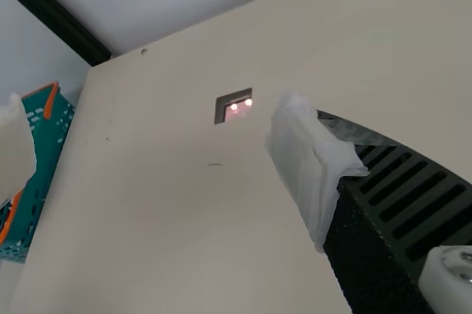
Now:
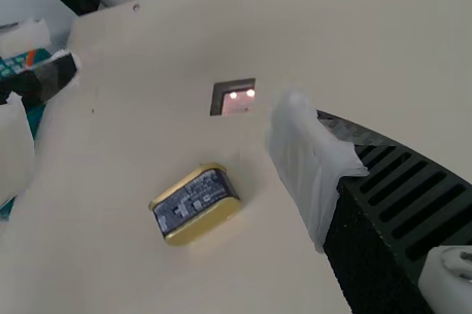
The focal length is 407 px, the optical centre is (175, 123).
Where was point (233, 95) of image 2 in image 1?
[233, 106]
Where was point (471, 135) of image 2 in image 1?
[436, 102]
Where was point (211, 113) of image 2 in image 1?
[215, 122]
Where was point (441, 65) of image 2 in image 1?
[404, 54]
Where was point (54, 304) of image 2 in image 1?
out of view
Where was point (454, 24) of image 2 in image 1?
[410, 23]
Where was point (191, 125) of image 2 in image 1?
[198, 135]
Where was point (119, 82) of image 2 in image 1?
[131, 112]
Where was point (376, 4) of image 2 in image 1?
[346, 18]
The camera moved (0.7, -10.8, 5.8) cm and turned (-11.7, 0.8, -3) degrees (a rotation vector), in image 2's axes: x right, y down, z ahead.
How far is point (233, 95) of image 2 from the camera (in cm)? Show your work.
Match in image 1: (233, 106)
Lens distortion: small
Without the rotation = (233, 106) rotated by (11.7, -0.8, 3) degrees = (232, 24)
Parallax in y = 24 - 95 = -71 px
Pixels from centre = 24 - 123 = -99 px
Depth = (focal length * move down - pixels from centre * move ahead) / parallax = (407 * (-10.8) - (-99) * 5.8) / (-71) = (-4395.6 - (-574.2)) / (-71) = -3821.4 / (-71) = 53.8 cm
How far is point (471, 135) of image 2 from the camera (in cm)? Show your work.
Match in image 1: (436, 102)
Lens distortion: too large to triangulate
Depth ~ 37.3 cm
